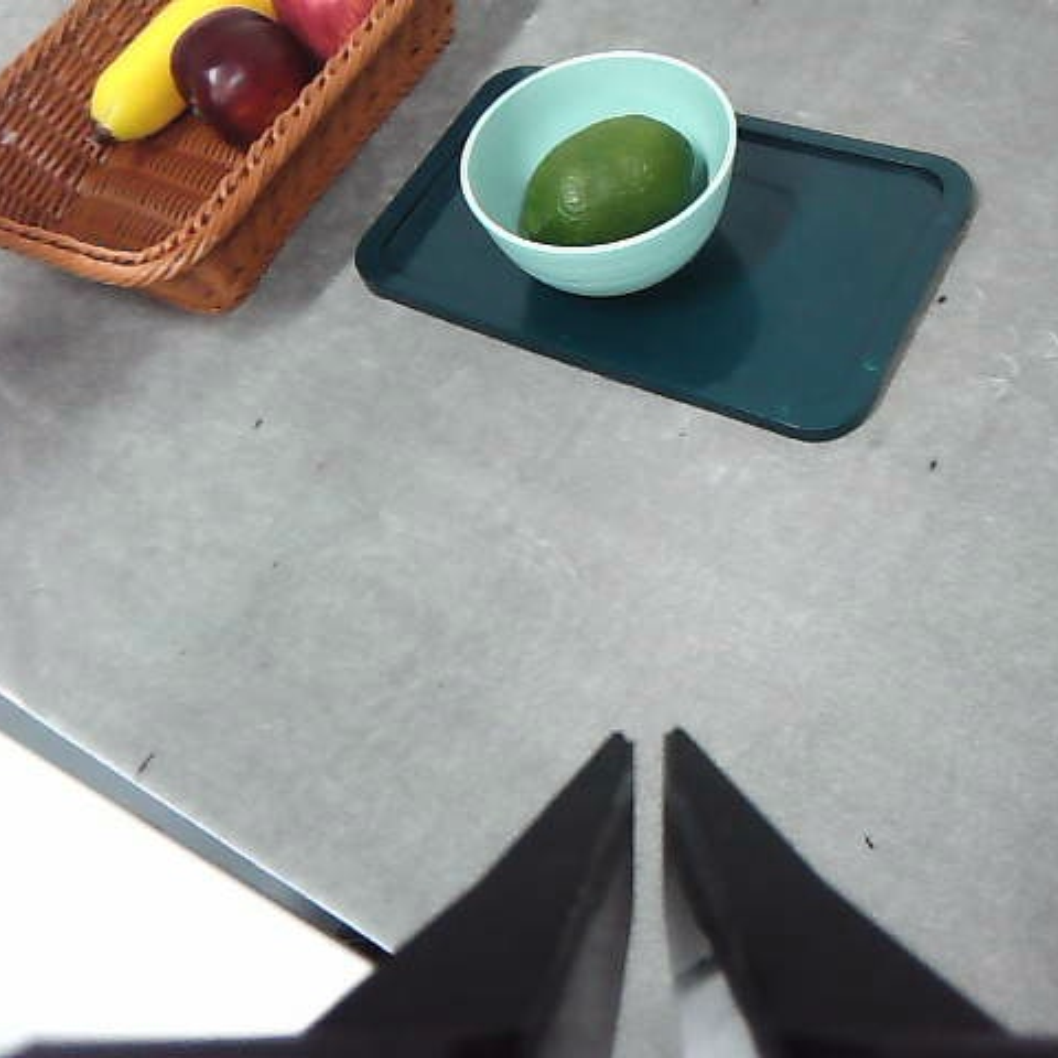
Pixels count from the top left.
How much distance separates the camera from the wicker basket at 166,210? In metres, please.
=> Roughly 0.527 metres.
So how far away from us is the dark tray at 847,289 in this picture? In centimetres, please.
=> Depth: 44.4 centimetres.
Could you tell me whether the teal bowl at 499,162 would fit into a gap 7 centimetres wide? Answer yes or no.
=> No
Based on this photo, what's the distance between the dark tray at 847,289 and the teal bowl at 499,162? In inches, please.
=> ~6.6 inches
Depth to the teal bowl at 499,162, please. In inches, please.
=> Looks like 17.6 inches.
